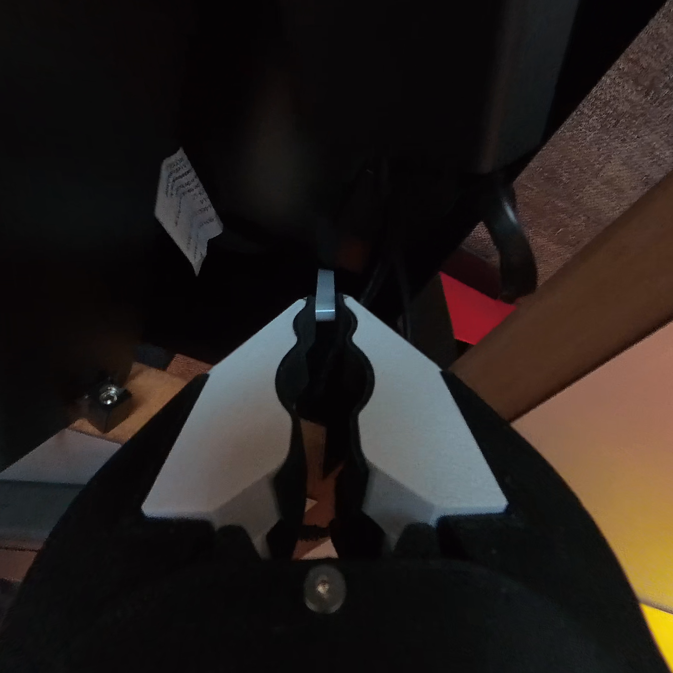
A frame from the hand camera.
**Question:** If you stretched a string from pixel <558, 413> straight to the white label @ <184, 208>, how long would it be? In mm, please. A rough figure will do.
**Answer:** around 142 mm

**Question:** What's the z-distance of the white label @ <184, 208> from the camera? In mm, please. A rough figure will do.
**Answer:** around 141 mm

**Question:** What depth would a depth sensor at the camera report for pixel <43, 337>? In mm, please. A rough figure will do.
**Answer:** around 83 mm

**Question:** I'd like to know how much farther pixel <377, 183> is than pixel <558, 413> from where the camera is. In mm, please. A rough figure will do.
**Answer:** around 53 mm

**Question:** Does pixel <335, 458> appear closer to the camera than pixel <242, 468> in this picture? Return a boolean.
**Answer:** false

**Question:** From this vantage point, how far off is pixel <495, 439>? In mm, please. A rough figure will do.
**Answer:** around 77 mm

**Question:** From this vantage point, how far off is pixel <221, 433>? In mm, please. A rough figure will do.
**Answer:** around 78 mm

**Question:** Determine the distance from pixel <221, 433> to pixel <495, 439>. In mm, please. A rough figure will do.
**Answer:** around 58 mm

